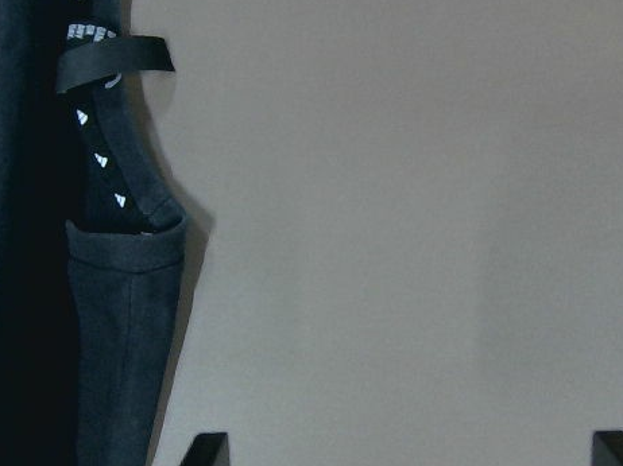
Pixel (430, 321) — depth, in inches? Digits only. 10.3
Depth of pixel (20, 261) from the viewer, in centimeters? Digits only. 27.9
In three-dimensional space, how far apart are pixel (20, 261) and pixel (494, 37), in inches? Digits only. 9.1
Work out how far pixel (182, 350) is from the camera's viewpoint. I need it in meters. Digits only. 0.275
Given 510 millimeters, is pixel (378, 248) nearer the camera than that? Yes
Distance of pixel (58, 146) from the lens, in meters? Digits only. 0.291
